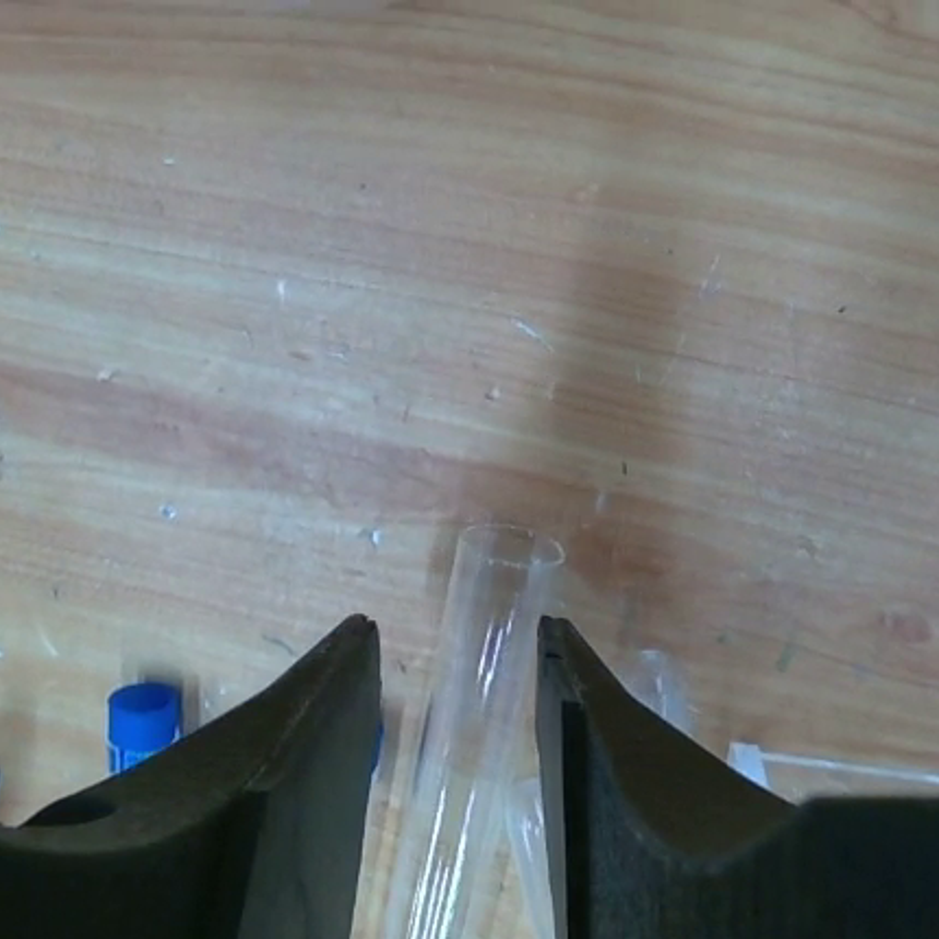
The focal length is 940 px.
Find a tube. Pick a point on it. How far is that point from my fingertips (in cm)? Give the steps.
Where the fingertips would meet: at (456, 642), depth ≈ 14.9 cm
Tube: at (479, 699), depth ≈ 17.5 cm
Forward = object depth - fingertip depth = 17.5 - 14.9 = 2.6 cm
Right of the fingertips ≈ 0.3 cm
Down from the fingertips ≈ 1.4 cm
Total distance = sqrt(forward^2 + right^2 + down^2) = sqrt(2.6^2 + 0.3^2 + 1.4^2) = 3.0 cm
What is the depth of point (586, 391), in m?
0.15
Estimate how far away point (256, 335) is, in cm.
16.0
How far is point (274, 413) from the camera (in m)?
0.16
